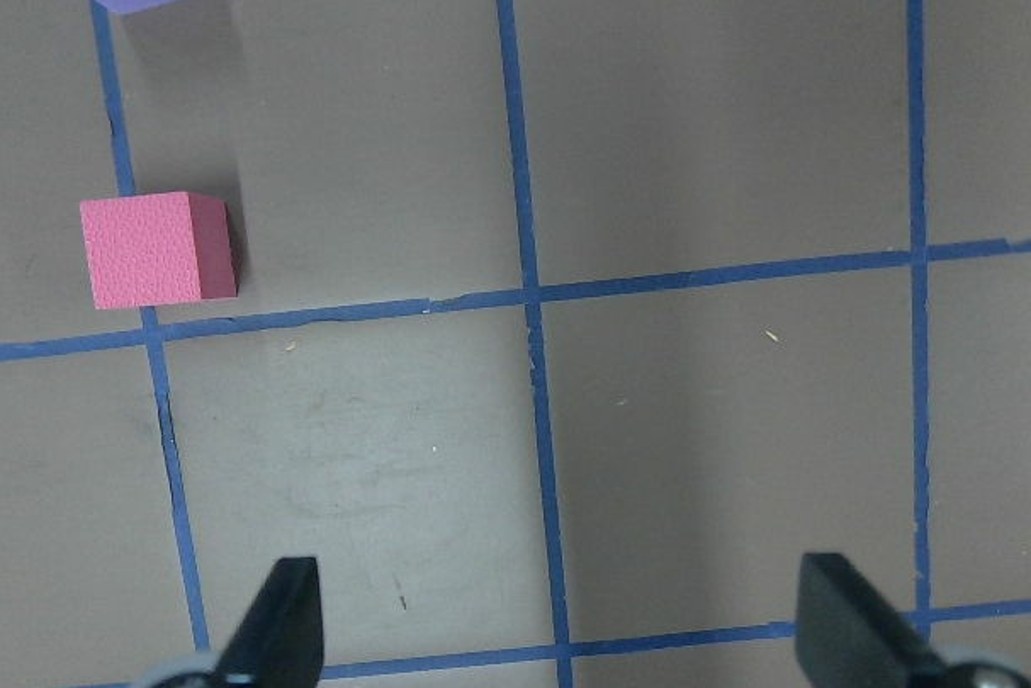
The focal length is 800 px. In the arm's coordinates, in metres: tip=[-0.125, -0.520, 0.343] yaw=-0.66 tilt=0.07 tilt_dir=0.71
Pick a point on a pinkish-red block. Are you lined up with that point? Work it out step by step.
Pinkish-red block: at (157, 252)
Where the gripper would land: (524, 364)
Offset right in the image ≈ -0.201 m
Offset up in the image ≈ 0.072 m
Image right, in the arm's axes = (cos(yaw), sin(yaw)) = (cos(-0.66), sin(-0.66)) = (0.790, -0.613)
Image up, in the arm's axes = (-sin(yaw), cos(yaw)) = (0.613, 0.790)
Move = offset right · image right + offset up · image up = -0.201 · (0.790, -0.613) + 0.072 · (0.613, 0.790) = (-0.115, 0.180) m
Goal = tip + move = (-0.125, -0.520) + (-0.115, 0.180) = (-0.240, -0.340) m
Length of the move = √((-0.115)² + 0.180²) = 0.214 m
Lined up (within 0.02 m)? 0.214 ≥ 0.02, so no
